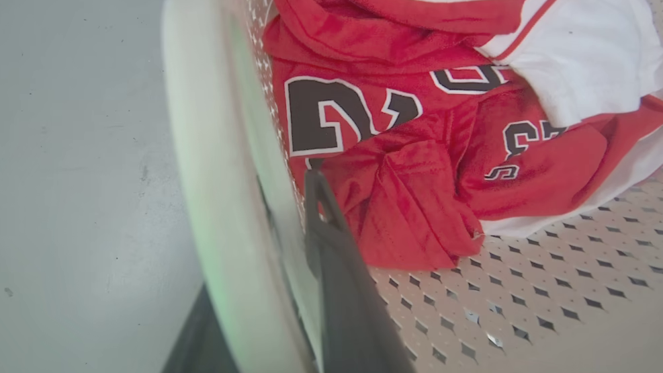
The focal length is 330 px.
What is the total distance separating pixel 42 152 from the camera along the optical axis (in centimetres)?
19.6

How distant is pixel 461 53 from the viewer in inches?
8.08

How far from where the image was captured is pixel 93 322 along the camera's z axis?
0.226 meters

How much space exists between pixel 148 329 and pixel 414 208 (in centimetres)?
20.5

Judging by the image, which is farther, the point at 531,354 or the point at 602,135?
the point at 602,135

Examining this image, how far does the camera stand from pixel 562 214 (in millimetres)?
222

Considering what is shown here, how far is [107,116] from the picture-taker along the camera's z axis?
200 mm

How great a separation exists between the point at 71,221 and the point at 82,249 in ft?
0.070

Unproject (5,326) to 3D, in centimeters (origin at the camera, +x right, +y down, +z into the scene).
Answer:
(-23.3, 10.2, 21.3)

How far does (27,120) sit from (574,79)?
13.31 inches

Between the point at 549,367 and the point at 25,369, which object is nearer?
the point at 549,367

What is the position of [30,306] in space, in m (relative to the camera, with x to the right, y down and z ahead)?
(-0.213, 0.086, 0.215)

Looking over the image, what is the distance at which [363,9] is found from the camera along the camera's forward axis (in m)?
0.191

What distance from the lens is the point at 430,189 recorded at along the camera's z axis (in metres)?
0.213

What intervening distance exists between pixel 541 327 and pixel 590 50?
16.1 cm

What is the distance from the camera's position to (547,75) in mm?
195

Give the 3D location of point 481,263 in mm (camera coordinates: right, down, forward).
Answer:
(87, 45, 208)

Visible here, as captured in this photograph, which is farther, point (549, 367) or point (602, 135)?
point (602, 135)

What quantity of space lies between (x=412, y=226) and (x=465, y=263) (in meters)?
0.038

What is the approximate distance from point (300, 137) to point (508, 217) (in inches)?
5.48

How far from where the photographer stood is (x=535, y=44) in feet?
0.656
